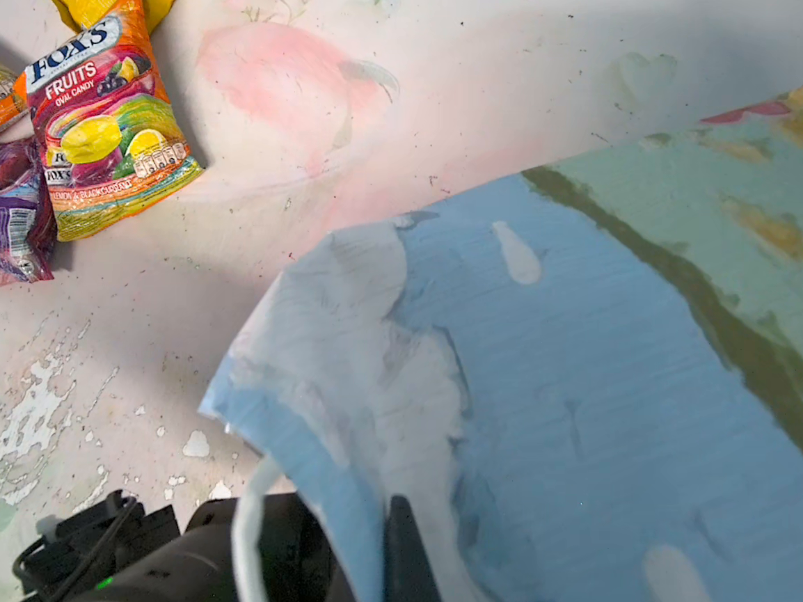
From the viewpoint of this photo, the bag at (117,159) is 35.1 cm away.
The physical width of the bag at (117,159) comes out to 10.5 cm.
